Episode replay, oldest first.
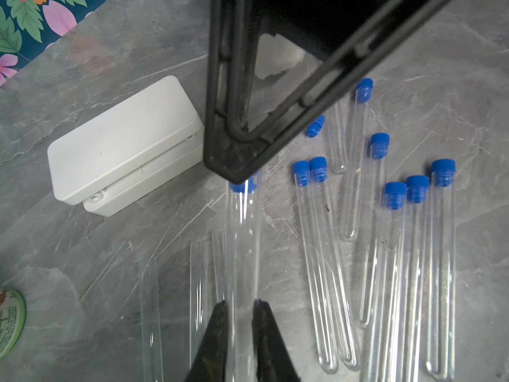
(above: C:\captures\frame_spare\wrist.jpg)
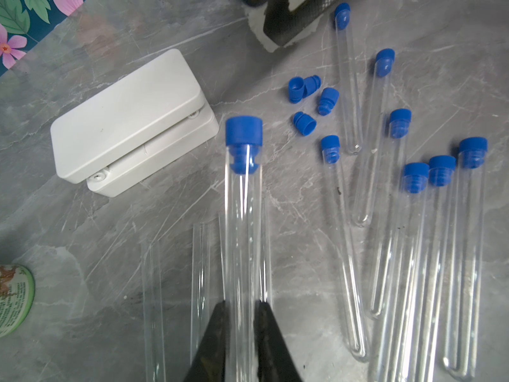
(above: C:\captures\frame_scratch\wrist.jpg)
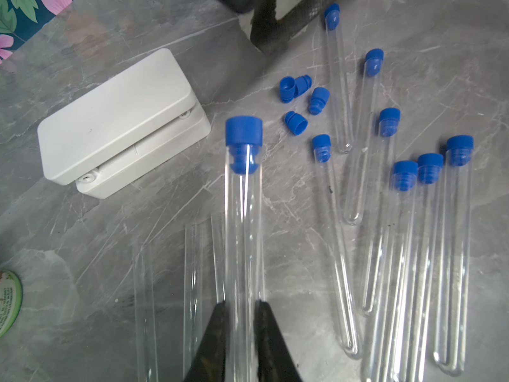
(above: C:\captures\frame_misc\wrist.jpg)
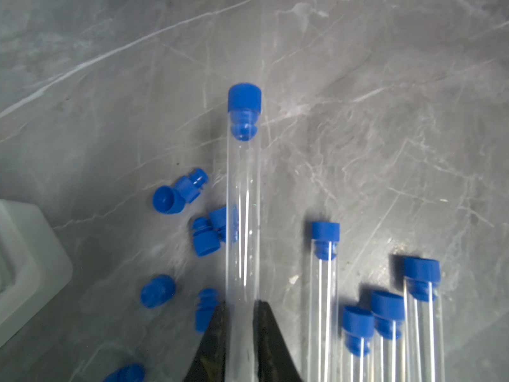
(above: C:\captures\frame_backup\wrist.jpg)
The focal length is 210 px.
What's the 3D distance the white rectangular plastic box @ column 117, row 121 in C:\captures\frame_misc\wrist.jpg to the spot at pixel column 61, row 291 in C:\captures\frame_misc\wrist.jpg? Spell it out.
Sixteen centimetres
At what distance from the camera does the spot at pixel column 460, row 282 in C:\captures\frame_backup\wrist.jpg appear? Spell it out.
Twelve centimetres
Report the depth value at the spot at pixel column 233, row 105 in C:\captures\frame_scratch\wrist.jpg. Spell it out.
Twenty-three centimetres
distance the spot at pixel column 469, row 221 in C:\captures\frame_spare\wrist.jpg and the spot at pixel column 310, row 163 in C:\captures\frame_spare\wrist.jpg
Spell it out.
Fourteen centimetres
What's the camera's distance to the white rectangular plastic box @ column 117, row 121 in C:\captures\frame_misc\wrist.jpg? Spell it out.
Eighteen centimetres
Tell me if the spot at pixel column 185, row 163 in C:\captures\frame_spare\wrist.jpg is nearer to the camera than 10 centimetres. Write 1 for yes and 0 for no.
0
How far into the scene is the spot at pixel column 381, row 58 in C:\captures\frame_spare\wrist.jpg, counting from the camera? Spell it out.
Six centimetres
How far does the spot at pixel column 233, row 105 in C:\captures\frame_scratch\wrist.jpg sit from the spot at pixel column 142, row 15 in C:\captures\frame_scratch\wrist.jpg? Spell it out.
Twenty-two centimetres
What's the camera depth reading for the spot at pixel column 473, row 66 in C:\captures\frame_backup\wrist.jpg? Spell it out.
Fourteen centimetres
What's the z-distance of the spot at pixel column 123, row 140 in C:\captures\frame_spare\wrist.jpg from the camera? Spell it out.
Nineteen centimetres
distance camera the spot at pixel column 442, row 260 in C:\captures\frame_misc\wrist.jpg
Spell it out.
Sixteen centimetres
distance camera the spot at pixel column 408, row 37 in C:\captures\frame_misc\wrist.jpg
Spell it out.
Twenty-two centimetres
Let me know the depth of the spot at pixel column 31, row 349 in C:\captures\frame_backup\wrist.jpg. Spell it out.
Fourteen centimetres
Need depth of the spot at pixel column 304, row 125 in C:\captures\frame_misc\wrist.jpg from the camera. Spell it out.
Twenty-one centimetres
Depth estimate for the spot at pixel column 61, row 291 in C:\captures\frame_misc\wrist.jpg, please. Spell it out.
Twenty centimetres
